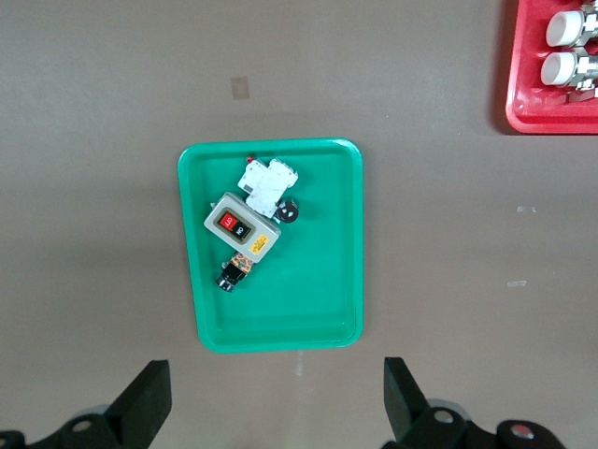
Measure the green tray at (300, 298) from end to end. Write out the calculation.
Actual size: about 33.2 cm
Endpoints: (269, 140), (278, 349)
Size in pixels = sqrt((278 - 269)^2 + (349 - 140)^2) = 209 px
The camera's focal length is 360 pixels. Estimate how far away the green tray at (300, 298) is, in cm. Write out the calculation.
Distance = focal length * actual size / size in pixels = 360 * 33.2 / 209 = 57.2 cm
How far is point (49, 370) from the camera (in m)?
0.625
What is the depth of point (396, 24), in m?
0.497
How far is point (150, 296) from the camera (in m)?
0.593
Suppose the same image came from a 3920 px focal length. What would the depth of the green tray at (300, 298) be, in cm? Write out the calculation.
Distance = focal length * actual size / size in pixels = 3920 * 33.2 / 209 = 622.7 cm
